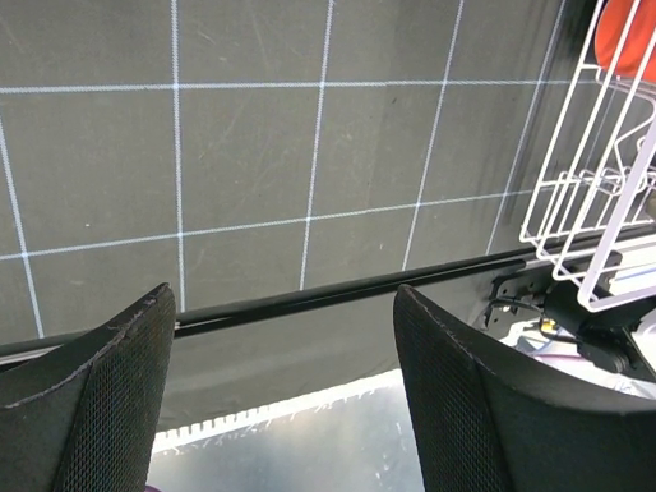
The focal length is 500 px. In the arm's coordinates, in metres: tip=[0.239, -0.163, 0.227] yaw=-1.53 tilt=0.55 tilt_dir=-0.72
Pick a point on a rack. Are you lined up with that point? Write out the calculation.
Rack: pixel (643, 165)
Going straight down, the gripper lands at: (155, 116)
Gap right in the image ≈ 0.328 m
Gap up in the image ≈ -0.038 m
Image right, in the arm's axes = (cos(yaw), sin(yaw)) = (cos(-1.53), sin(-1.53)) = (0.041, -0.999)
Image up, in the arm's axes = (-sin(yaw), cos(yaw)) = (0.999, 0.041)
Move = gap right × image right + gap up × image up = 0.328 × (0.041, -0.999) + (-0.038) × (0.999, 0.041) = (-0.025, -0.329) m
Target = tip + move = (0.239, -0.163) + (-0.025, -0.329) = (0.214, -0.492) m
Length of the move = √((-0.025)² + (-0.329)²) = 0.330 m
Lined up (within 0.02 m)? 0.330 ≥ 0.02, so no
